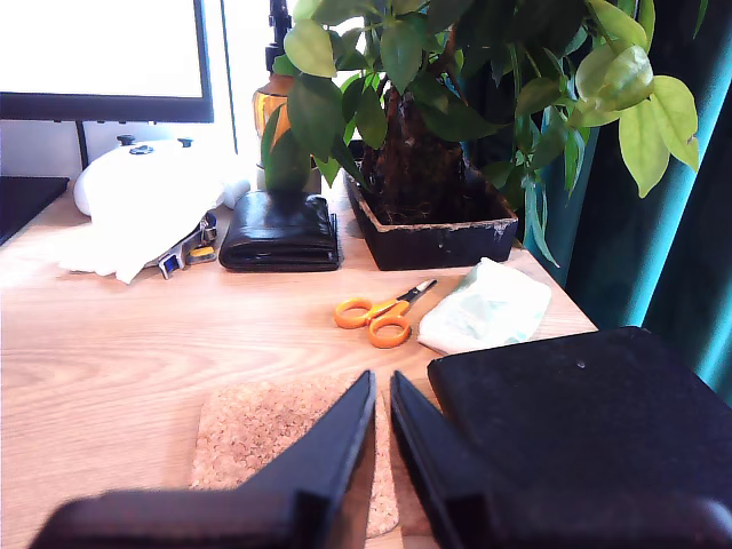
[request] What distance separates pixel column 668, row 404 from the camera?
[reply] 0.262 m.
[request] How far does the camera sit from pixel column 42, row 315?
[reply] 0.353 m.
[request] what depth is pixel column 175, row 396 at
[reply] 0.296 m.
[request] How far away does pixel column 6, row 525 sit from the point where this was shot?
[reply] 0.225 m.
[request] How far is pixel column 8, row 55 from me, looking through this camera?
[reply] 0.356 m.
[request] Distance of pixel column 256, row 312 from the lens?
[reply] 0.366 m.
